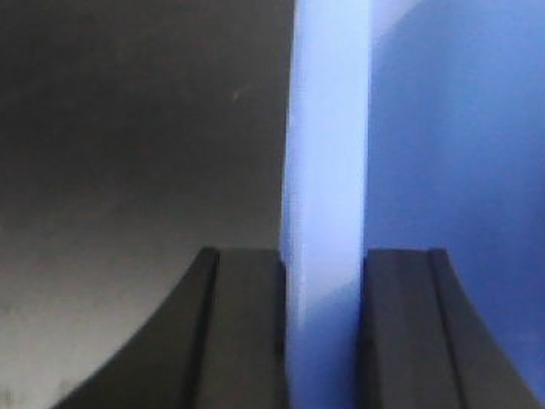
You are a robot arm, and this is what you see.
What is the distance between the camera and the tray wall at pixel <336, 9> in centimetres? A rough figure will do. About 11 cm.
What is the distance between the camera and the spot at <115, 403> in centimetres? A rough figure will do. About 7 cm.
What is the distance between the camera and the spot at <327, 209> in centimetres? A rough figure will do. About 10 cm.
